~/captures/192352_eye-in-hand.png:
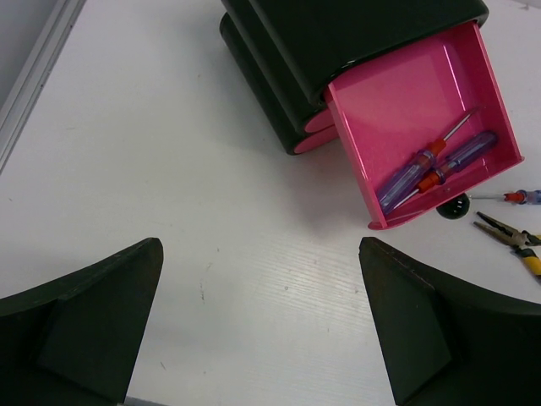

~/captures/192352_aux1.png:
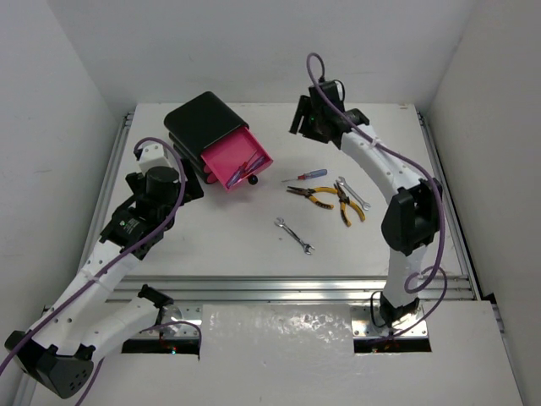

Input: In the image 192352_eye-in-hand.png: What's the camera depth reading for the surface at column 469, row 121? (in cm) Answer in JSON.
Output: {"result_cm": 33.5}
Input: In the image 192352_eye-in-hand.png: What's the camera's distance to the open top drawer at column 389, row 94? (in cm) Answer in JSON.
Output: {"result_cm": 31.5}
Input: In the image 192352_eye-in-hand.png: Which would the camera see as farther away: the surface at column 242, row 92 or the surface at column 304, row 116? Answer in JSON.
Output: {"result": "surface at column 242, row 92"}
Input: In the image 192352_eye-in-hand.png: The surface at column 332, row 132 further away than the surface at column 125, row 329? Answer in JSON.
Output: {"result": true}
